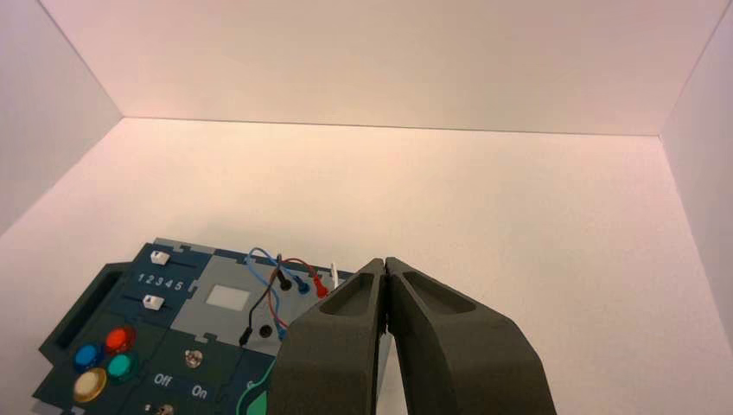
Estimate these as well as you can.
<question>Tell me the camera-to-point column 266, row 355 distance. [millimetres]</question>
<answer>377</answer>
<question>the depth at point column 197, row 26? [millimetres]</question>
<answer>648</answer>
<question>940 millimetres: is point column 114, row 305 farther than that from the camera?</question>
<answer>No.</answer>
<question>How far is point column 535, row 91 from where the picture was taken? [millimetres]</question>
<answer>589</answer>
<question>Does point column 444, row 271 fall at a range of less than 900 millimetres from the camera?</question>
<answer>Yes.</answer>
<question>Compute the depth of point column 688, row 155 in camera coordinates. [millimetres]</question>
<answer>508</answer>
